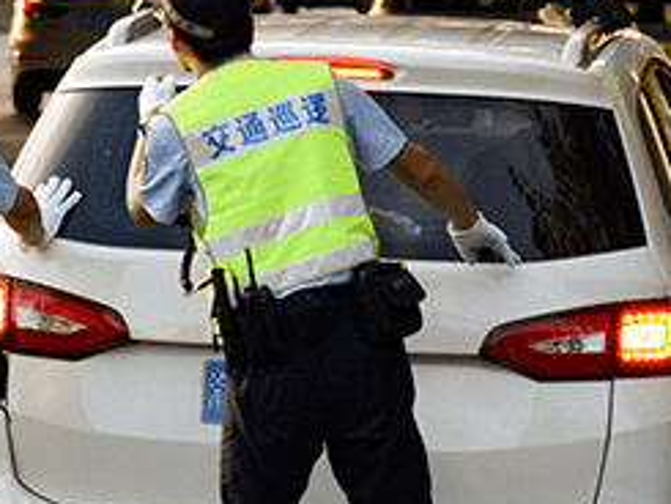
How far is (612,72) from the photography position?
23.1ft

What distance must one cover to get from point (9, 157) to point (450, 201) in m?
18.2

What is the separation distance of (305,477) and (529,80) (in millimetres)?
1087

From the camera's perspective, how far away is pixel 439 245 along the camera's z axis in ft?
21.8

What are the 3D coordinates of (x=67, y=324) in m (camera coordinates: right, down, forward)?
(-0.54, 0.15, 6.60)

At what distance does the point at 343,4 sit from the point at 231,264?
960 centimetres

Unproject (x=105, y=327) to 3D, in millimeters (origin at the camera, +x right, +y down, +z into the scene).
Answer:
(-462, 151, 6552)

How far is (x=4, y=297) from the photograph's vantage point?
669 centimetres

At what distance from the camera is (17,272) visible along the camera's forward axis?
6677 millimetres

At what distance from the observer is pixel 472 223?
638cm

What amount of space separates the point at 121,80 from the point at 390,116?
59 cm

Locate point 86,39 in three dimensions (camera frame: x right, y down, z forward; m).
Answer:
(-2.05, -1.74, 26.81)

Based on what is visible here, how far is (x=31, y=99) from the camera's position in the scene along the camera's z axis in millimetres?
27819

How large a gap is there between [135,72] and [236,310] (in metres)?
0.93

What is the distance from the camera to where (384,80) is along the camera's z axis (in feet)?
22.3

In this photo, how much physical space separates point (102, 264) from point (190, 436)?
1.32 feet

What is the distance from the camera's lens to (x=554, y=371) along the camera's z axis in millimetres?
6467

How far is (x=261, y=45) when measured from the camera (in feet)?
23.9
